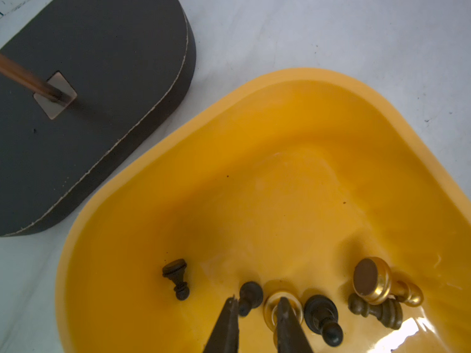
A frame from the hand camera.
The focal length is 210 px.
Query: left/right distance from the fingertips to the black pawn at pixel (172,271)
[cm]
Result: left 4.9
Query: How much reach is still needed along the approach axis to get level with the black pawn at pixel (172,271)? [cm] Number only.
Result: 3.4
